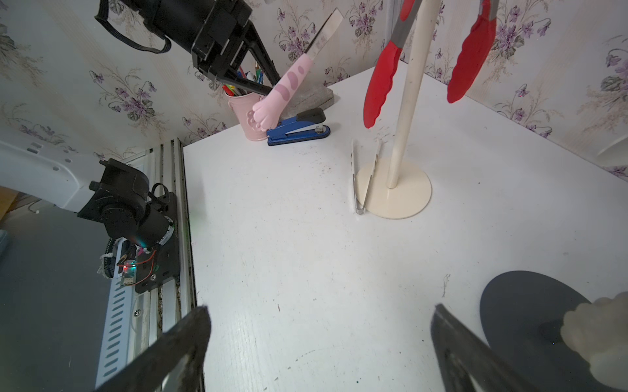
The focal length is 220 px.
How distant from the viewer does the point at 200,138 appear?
66.4 centimetres

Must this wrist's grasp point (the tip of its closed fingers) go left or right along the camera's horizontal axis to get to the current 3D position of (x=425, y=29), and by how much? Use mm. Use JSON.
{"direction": "right", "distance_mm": 114}

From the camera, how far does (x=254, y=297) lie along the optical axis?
1.116 ft

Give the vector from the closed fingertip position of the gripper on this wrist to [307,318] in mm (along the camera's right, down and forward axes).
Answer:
(-12, 113, 217)

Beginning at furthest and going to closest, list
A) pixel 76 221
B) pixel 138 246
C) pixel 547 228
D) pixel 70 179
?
pixel 76 221, pixel 138 246, pixel 547 228, pixel 70 179

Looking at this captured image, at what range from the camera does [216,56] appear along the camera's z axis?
0.226 meters

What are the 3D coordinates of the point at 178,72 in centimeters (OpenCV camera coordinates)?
(-34.2, -28.1, 54.4)

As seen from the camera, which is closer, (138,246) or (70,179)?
(70,179)

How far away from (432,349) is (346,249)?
161 millimetres

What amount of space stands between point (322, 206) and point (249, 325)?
215 mm

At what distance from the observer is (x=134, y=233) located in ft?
1.191

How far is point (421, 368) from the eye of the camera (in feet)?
0.861

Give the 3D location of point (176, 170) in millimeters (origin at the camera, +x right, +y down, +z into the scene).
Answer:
(-349, -56, 549)

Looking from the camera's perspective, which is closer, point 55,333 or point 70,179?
point 70,179

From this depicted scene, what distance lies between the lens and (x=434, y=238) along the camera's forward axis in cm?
35.3

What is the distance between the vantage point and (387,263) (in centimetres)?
34.1

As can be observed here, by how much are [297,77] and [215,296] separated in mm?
326

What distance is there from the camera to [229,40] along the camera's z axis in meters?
0.223

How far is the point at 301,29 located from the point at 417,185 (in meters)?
0.501

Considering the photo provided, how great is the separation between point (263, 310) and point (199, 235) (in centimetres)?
19.6

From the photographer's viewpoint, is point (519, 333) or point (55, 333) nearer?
point (519, 333)

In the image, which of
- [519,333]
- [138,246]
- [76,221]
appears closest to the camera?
[519,333]

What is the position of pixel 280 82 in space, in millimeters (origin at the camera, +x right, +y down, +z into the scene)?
(-41, -120, 253)

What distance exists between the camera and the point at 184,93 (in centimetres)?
57.7

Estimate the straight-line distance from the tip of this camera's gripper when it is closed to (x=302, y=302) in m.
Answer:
0.251

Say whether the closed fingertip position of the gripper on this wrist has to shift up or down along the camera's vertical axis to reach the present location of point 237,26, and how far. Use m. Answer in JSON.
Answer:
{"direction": "up", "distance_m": 0.208}

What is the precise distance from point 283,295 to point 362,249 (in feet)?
0.459
